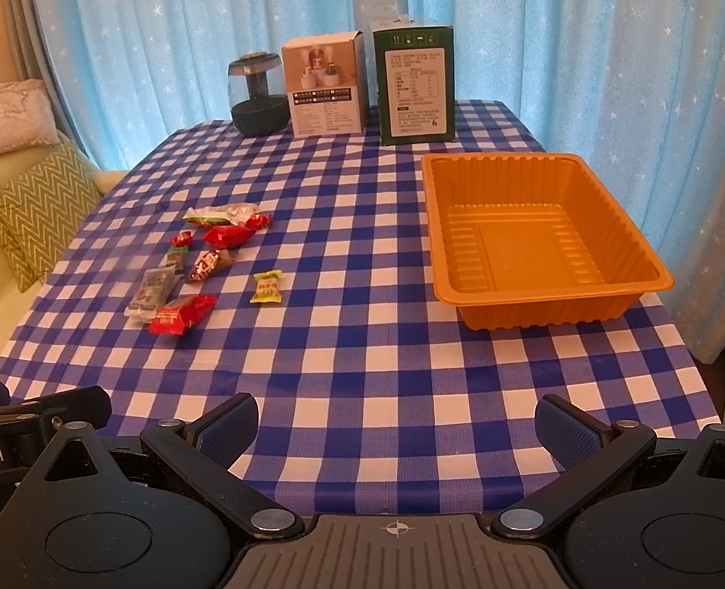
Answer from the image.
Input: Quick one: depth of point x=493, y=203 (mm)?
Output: 524
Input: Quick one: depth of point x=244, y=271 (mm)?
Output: 479
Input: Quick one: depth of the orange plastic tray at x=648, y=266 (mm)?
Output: 324
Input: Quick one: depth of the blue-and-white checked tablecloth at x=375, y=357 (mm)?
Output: 367
